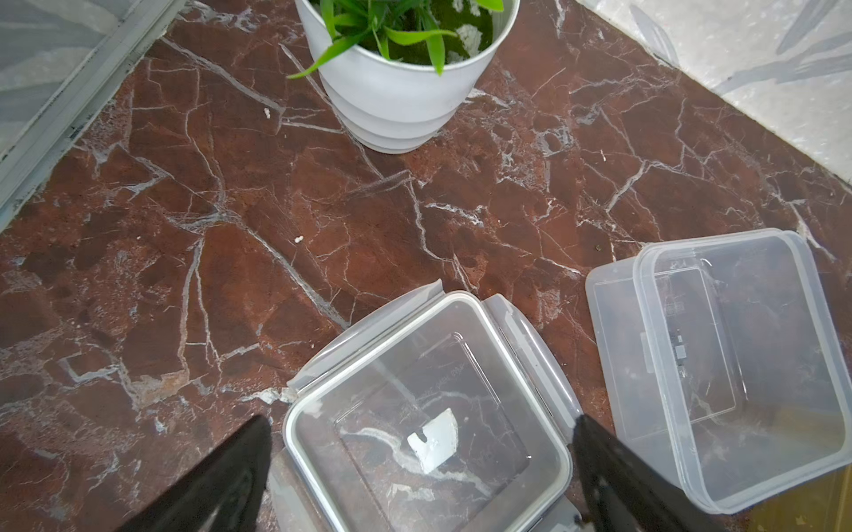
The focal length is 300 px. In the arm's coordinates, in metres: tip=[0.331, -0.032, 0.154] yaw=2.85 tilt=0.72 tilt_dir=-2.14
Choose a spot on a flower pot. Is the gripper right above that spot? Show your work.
Flower pot: at (395, 102)
Where the gripper would land: (381, 375)
Offset right in the image ~ -0.005 m (as if seen from straight overhead; perspective puts the point's pixel right of the landing spot)
Offset up in the image ~ 0.152 m
Image right, in the arm's axes = (cos(yaw), sin(yaw)) = (cos(2.85), sin(2.85)) = (-0.958, 0.287)
Image up, in the arm's axes = (-sin(yaw), cos(yaw)) = (-0.287, -0.958)
Move = offset right * image right + offset up * image up = -0.005 * (-0.958, 0.287) + 0.152 * (-0.287, -0.958) = (-0.039, -0.147) m
New position = tip + move = (0.331, -0.032) + (-0.039, -0.147) = (0.292, -0.179) m
Length of the move = sqrt((-0.039)**2 + (-0.147)**2) = 0.152 m
Lined up (within 0.02 m)? 0.152 >= 0.02, so no
